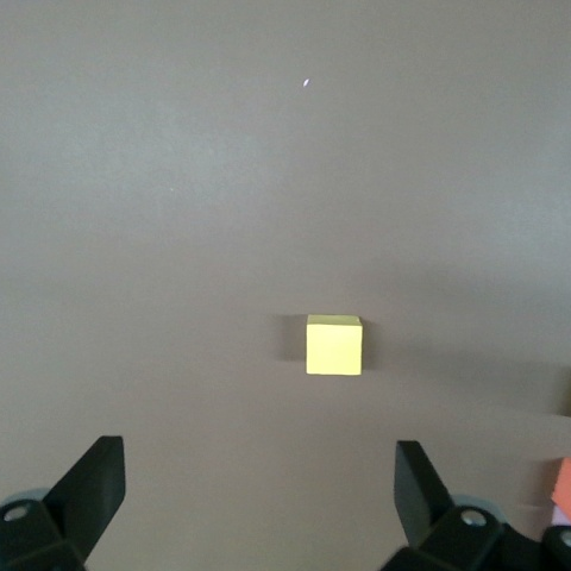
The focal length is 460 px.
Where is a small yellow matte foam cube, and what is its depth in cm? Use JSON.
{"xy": [334, 336], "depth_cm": 53.1}
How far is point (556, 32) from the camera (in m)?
0.523
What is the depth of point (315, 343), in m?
0.534
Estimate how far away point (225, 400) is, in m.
0.613
